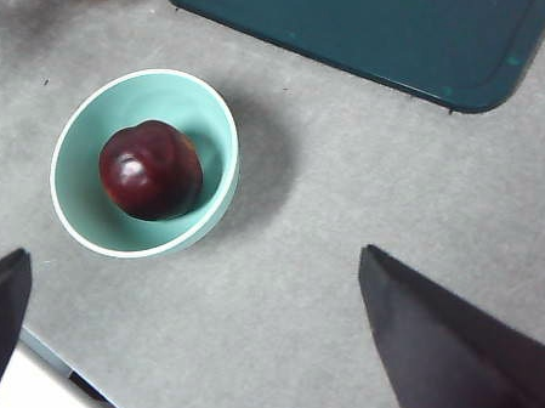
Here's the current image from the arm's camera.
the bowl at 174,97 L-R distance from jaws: 0.015 m to the left
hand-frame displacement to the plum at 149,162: 0.026 m to the left, 0.056 m down, 0.180 m forward
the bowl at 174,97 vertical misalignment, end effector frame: 0.038 m down
